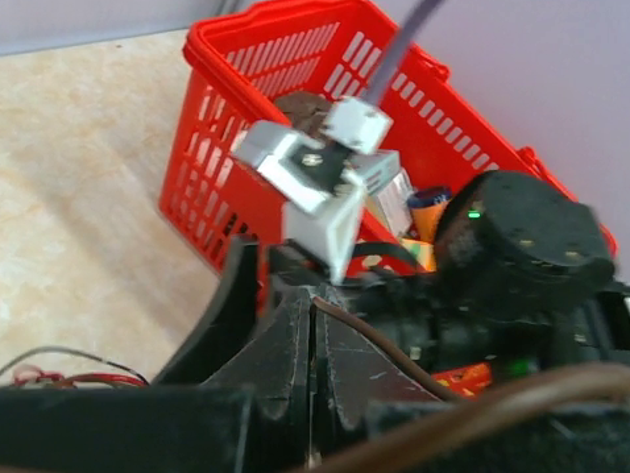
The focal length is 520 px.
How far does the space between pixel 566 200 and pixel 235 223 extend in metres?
0.34

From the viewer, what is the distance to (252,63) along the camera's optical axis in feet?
1.76

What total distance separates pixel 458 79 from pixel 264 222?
395 millimetres

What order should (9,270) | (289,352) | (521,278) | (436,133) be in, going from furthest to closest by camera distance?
(436,133), (9,270), (521,278), (289,352)

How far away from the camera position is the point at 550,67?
2.122 ft

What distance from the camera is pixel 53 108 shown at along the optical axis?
0.61 metres

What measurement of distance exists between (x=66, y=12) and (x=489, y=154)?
1.861ft

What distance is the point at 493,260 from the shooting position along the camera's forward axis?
218mm

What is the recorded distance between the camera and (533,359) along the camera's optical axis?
26.3 centimetres

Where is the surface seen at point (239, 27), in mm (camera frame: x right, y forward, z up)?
(-70, 471, 193)

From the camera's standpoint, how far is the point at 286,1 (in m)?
0.53

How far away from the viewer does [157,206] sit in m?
0.61

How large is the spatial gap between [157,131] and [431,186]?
37.0 centimetres

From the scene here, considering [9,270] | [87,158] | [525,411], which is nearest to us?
[525,411]

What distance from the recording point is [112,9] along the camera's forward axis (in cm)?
70.4

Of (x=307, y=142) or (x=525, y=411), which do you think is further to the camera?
(x=307, y=142)

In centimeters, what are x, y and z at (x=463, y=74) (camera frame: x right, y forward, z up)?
(20.6, 71.3, 22.5)

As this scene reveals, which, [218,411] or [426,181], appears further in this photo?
[426,181]

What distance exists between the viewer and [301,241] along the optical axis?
24.6cm

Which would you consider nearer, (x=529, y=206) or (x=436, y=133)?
(x=529, y=206)

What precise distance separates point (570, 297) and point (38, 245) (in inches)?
18.73

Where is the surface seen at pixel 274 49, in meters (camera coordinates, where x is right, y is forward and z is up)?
(-0.044, 0.556, 0.203)

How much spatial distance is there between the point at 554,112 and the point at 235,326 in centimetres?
57.2
